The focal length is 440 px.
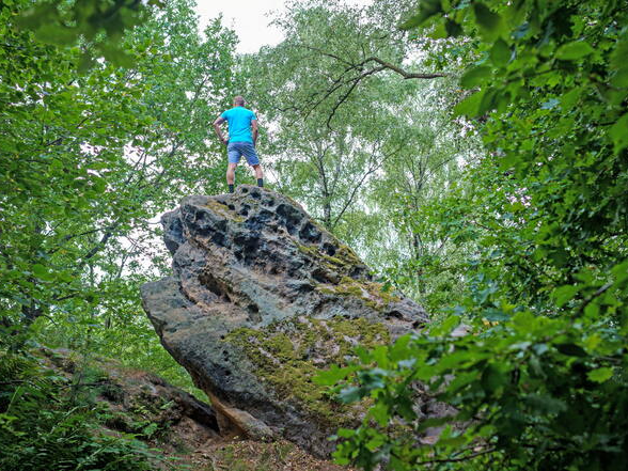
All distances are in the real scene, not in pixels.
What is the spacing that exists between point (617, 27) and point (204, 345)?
5682mm

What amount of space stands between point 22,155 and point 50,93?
1715 millimetres

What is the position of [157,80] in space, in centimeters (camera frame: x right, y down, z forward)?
(-402, -397, 1117)

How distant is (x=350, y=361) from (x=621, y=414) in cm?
81

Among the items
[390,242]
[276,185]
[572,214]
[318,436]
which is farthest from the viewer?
[390,242]

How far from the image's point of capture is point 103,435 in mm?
4788

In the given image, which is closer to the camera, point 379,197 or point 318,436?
point 318,436

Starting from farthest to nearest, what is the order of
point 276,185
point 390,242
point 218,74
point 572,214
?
point 390,242
point 276,185
point 218,74
point 572,214

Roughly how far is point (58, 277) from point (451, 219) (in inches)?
173

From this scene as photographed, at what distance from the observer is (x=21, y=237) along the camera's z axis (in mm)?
4014

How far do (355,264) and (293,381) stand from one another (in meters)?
2.59

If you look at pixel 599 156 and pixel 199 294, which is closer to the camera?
pixel 599 156

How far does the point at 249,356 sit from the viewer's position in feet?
20.1

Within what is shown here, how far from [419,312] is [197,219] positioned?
4083 mm

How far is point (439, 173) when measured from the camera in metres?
20.7

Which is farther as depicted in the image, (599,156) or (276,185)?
(276,185)

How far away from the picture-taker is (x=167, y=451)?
5.69m

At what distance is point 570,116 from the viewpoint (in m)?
2.82

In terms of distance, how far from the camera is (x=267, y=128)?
57.4ft

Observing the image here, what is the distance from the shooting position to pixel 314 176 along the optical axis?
18743mm

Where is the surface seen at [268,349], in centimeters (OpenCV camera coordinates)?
(-65, 162, 621)

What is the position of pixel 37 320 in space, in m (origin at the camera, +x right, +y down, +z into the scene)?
(-2.25, 0.70, 3.52)

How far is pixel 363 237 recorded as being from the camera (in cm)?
2222
